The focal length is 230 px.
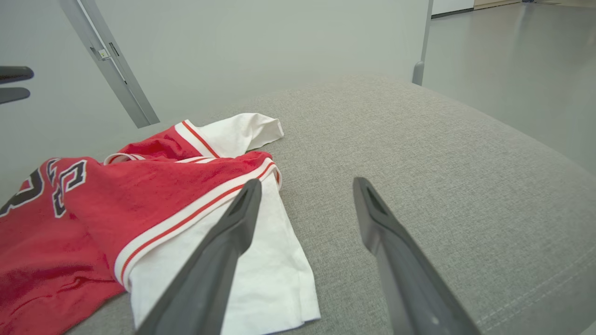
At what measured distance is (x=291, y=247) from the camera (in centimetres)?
18.9

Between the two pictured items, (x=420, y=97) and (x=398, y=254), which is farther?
(x=420, y=97)

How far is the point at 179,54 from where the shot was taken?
0.648 meters

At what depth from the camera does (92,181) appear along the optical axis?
0.186 m

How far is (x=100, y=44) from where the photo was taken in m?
0.582

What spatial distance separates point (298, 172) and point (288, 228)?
0.247ft

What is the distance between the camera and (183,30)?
619 mm

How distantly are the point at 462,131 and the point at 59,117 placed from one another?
38.60 inches

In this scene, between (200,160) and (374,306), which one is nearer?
(374,306)

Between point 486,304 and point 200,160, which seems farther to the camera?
point 200,160

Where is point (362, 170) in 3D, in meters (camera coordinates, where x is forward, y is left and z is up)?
(0.248, -0.071, -0.004)

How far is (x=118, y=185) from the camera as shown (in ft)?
0.617

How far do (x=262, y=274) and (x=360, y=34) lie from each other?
0.825 meters

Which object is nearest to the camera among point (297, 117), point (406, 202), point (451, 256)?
point (451, 256)

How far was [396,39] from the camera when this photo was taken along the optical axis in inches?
31.91

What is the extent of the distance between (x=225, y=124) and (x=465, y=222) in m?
0.263

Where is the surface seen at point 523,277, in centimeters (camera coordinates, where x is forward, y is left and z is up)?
(16.3, -16.9, -8.3)

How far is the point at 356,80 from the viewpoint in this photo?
1.535 feet

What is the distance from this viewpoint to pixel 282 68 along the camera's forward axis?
2.471 feet

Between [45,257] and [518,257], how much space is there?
377 mm

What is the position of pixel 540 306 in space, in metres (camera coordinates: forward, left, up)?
(0.152, -0.174, -0.100)

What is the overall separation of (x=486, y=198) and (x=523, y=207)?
31mm

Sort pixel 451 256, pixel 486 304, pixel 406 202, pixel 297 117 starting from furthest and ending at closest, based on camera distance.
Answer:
pixel 297 117, pixel 406 202, pixel 451 256, pixel 486 304
